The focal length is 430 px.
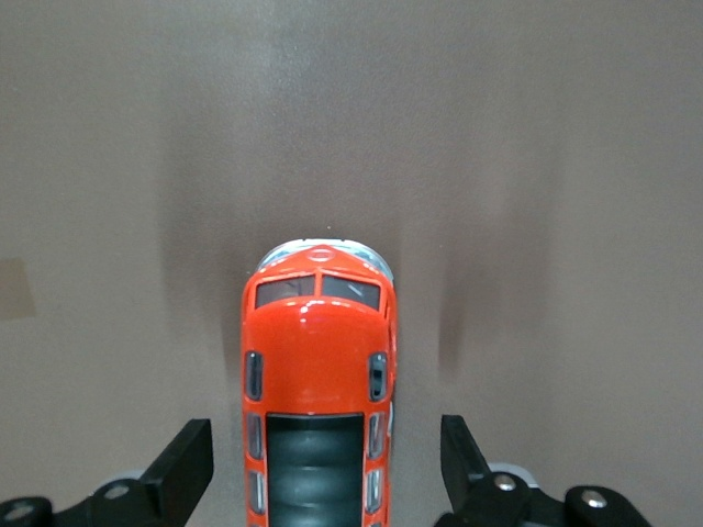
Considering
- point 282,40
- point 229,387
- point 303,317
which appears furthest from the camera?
point 229,387

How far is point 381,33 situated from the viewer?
149 millimetres

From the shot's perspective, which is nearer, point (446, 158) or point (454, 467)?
point (454, 467)

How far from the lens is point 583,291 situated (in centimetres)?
16.7

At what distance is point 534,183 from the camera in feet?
0.521

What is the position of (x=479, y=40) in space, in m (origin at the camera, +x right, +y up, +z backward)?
(0.044, 0.081, -0.150)

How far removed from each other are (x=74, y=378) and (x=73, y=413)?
15mm

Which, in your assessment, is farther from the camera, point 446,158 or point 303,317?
point 446,158

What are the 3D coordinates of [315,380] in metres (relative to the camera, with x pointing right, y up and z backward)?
(-0.011, -0.030, -0.115)

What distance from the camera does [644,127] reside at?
0.512 feet

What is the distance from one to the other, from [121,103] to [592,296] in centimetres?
19.2

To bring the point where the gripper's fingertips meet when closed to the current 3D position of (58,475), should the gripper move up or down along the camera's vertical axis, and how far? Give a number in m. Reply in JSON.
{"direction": "down", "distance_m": 0.024}

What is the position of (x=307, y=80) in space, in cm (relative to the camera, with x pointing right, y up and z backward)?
(-1.7, 6.7, -15.1)

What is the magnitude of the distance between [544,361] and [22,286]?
20.7 cm

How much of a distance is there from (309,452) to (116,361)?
0.097 metres

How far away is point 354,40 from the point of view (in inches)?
5.88

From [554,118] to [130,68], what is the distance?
154 mm

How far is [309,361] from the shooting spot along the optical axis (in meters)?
0.115

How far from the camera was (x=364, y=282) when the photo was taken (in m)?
0.124

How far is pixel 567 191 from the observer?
16.0 centimetres

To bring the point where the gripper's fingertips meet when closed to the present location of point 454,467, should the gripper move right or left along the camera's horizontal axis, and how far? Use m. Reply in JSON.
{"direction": "right", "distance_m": 0.040}

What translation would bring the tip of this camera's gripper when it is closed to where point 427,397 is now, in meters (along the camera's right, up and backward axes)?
(0.040, 0.009, -0.009)

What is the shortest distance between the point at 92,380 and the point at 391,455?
0.410 ft

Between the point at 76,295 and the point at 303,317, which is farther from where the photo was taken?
the point at 76,295

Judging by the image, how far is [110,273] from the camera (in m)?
0.162

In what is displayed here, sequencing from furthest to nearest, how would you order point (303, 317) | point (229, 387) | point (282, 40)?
1. point (229, 387)
2. point (282, 40)
3. point (303, 317)

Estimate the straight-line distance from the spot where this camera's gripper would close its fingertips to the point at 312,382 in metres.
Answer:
0.058
